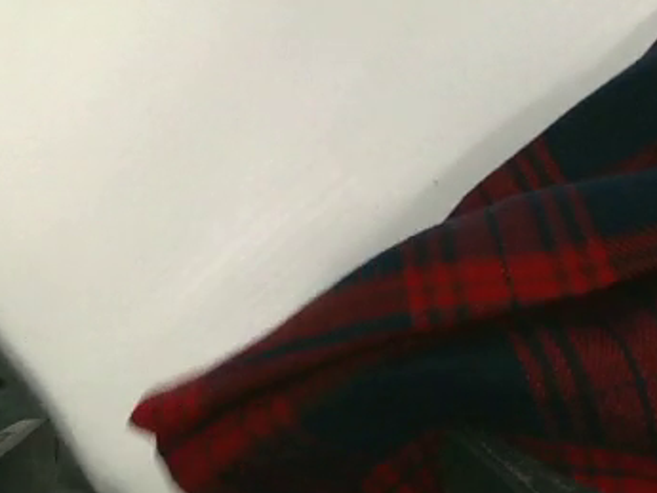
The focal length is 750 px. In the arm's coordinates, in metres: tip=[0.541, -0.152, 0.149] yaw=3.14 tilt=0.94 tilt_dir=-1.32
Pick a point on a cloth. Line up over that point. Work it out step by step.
Cloth: pixel (644, 305)
Going straight down, the gripper lands at: (366, 401)
Offset right in the image: about 0.080 m
Offset up in the image: about 0.027 m
Image right, in the arm's axes = (cos(yaw), sin(yaw)) = (cos(3.14), sin(3.14)) = (-1.000, 0.002)
Image up, in the arm's axes = (-sin(yaw), cos(yaw)) = (-0.002, -1.000)
Move = offset right * image right + offset up * image up = 0.080 * (-1.000, 0.002) + 0.027 * (-0.002, -1.000) = (-0.080, -0.027) m
New position = tip + move = (0.541, -0.152) + (-0.080, -0.027) = (0.461, -0.179) m
Distance to move = sqrt((-0.080)^2 + (-0.027)^2) = 0.084 m
Lined up before moving (within 0.02 m)? 0.084 >= 0.02, so no
